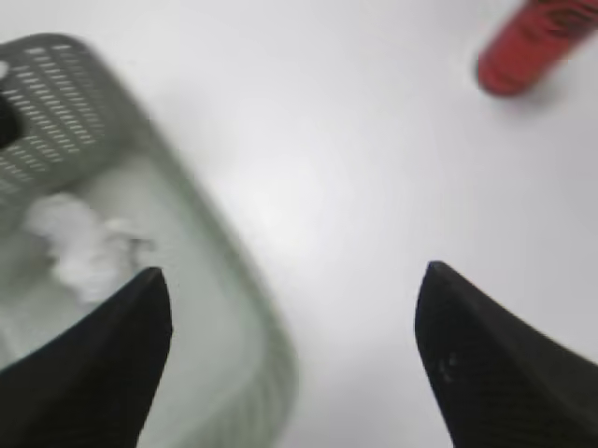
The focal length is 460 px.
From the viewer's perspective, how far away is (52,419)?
65 millimetres

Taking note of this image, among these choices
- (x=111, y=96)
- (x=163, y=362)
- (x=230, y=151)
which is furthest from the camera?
(x=230, y=151)

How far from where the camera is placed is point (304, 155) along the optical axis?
0.337 meters

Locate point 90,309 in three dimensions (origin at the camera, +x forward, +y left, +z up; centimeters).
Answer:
(30.7, 14.0, -6.8)

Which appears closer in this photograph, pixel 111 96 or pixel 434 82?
pixel 111 96

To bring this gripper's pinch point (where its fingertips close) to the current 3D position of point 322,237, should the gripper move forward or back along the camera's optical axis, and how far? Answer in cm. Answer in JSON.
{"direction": "forward", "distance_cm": 20.2}

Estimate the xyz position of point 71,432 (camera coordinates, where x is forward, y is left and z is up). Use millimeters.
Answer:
(70, 35, -34)

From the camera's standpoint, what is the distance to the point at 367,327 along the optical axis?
30.9 centimetres

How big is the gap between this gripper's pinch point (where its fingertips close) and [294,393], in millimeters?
204

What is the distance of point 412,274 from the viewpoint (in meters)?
0.317

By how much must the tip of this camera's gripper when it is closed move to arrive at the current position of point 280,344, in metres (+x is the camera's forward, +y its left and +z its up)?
(0.186, 0.012, -0.067)

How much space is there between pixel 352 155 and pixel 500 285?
0.136m

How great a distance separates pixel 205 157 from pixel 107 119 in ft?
0.228

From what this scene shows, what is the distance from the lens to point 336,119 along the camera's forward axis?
0.343m

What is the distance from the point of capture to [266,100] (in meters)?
0.348

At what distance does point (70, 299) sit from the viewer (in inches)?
12.18

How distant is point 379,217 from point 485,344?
0.793 feet

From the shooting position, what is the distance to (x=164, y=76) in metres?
0.354

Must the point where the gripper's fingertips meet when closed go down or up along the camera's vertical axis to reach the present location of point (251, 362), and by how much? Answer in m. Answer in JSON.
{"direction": "down", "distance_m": 0.077}

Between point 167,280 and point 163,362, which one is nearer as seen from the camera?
point 163,362

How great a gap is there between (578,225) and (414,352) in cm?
14.7

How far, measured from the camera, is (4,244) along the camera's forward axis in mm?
309

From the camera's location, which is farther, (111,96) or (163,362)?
(111,96)

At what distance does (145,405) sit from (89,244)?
0.754ft

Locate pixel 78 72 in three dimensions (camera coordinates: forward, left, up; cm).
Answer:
(26.1, 12.5, 7.6)

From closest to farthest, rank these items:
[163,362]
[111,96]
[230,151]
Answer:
[163,362] < [111,96] < [230,151]

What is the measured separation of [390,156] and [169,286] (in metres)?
0.181
